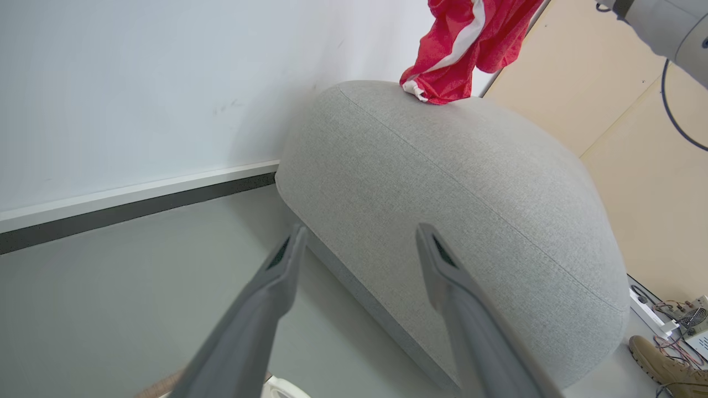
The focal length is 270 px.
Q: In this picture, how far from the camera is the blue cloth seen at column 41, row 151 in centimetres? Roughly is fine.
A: not in view
Q: Point to the hanging garment.
A: column 464, row 55
Q: Quick check: how far is point column 103, row 180 from point column 579, row 244 in centimetres? Roughly is fine.
A: 66 cm
Q: How far off is point column 349, row 214 from whoever took this picture in centimetres? Roughly is fine.
A: 42 cm
Q: How much distance separates the camera from the sofa seen at column 443, row 193 in centimetres? Roughly is fine.
A: 35 cm
